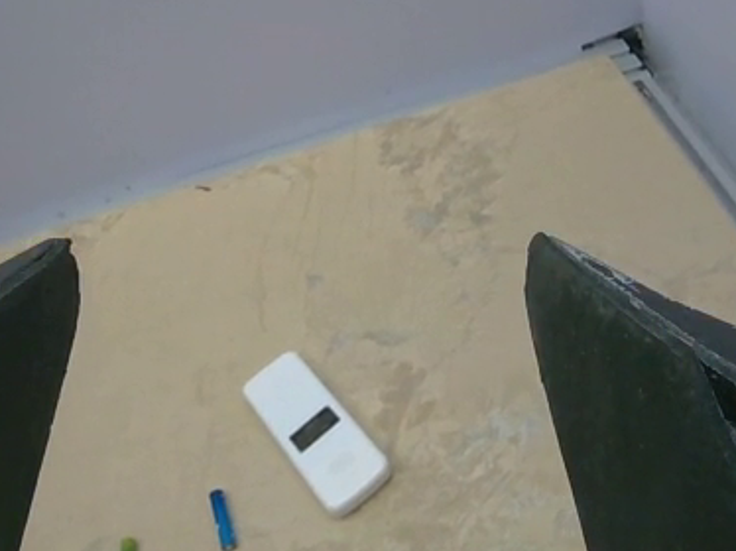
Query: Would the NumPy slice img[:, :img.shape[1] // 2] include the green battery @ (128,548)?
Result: yes
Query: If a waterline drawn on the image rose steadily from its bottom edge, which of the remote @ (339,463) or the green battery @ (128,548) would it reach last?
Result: the remote
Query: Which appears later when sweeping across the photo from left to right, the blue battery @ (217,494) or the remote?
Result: the remote
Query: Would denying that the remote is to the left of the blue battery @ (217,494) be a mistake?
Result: no
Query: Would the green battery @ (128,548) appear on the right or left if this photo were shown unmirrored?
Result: left
